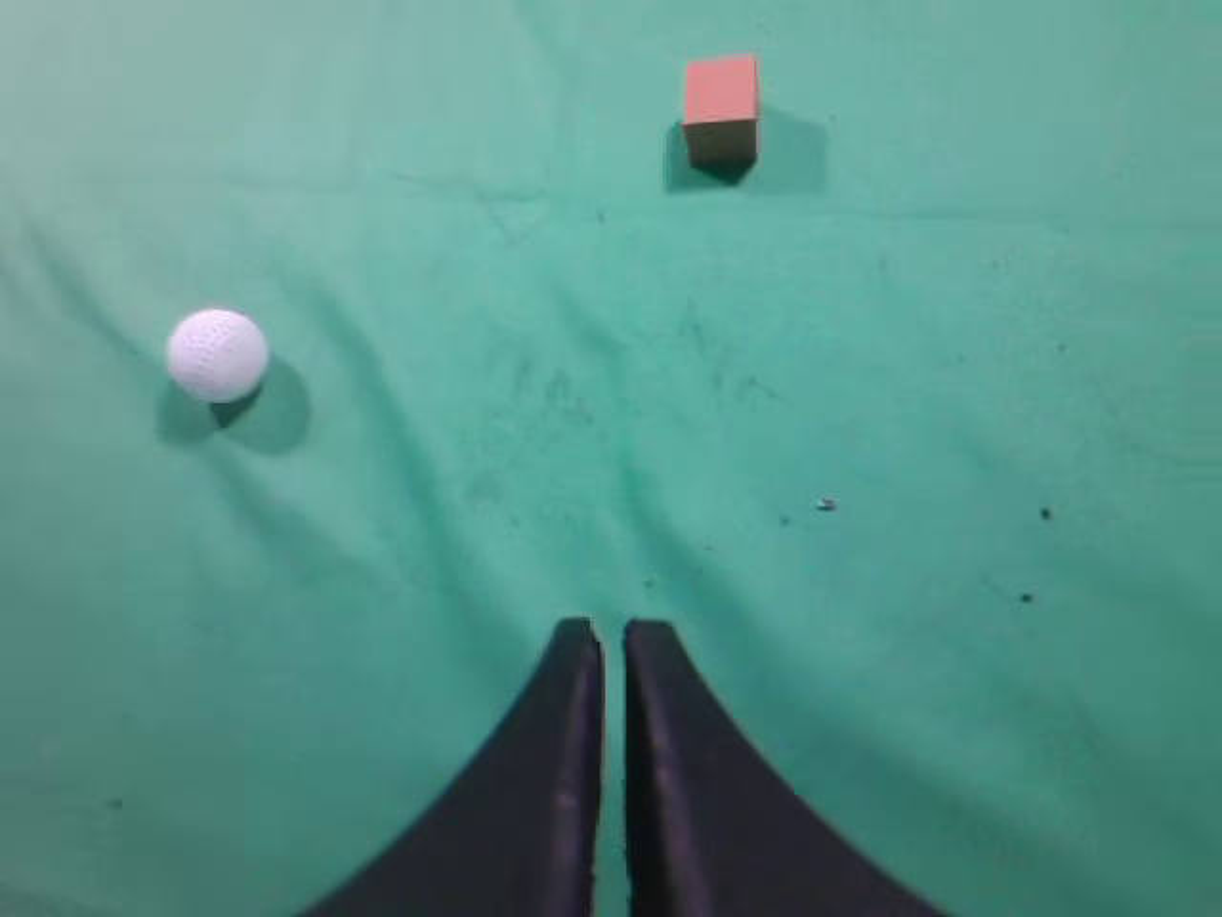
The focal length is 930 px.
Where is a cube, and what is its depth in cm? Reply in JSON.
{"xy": [722, 85], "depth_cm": 39.4}
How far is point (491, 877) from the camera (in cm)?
6.5
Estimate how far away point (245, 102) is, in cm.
48.1
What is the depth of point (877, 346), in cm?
37.8
